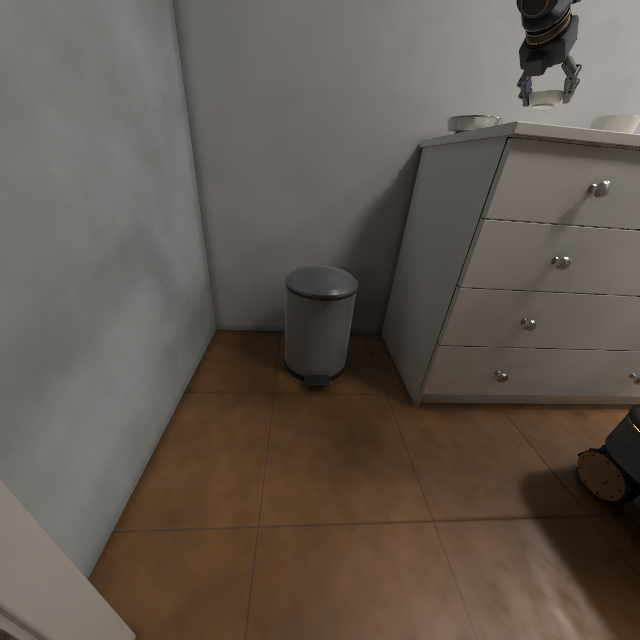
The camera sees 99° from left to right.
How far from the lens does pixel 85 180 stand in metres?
0.463

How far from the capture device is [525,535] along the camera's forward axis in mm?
619

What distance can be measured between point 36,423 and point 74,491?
162mm

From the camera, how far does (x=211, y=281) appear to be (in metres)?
1.144

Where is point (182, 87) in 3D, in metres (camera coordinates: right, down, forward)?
(-0.416, -0.704, 0.822)

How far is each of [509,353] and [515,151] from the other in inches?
21.68

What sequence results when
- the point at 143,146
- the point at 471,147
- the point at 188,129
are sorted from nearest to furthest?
the point at 143,146, the point at 471,147, the point at 188,129

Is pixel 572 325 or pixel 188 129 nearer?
pixel 572 325

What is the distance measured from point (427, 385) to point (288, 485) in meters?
0.508

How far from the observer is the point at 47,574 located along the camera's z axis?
278 millimetres

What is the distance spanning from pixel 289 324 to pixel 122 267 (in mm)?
498

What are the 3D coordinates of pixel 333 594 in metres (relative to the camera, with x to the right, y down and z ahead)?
(0.025, 0.515, 0.509)

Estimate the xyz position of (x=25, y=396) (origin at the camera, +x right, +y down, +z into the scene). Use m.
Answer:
(-0.404, 0.105, 0.373)

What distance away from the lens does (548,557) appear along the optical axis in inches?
23.06

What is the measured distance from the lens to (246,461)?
0.721 m

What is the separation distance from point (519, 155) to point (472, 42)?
1.855ft

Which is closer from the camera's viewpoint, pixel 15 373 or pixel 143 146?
pixel 15 373

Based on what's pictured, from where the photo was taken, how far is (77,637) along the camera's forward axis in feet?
1.062

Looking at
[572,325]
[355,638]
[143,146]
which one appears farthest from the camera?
[572,325]

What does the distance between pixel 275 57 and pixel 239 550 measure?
1.283 metres

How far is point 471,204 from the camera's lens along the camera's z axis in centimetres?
66.9

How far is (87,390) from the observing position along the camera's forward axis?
0.485 meters

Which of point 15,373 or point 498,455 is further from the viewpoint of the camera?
point 498,455
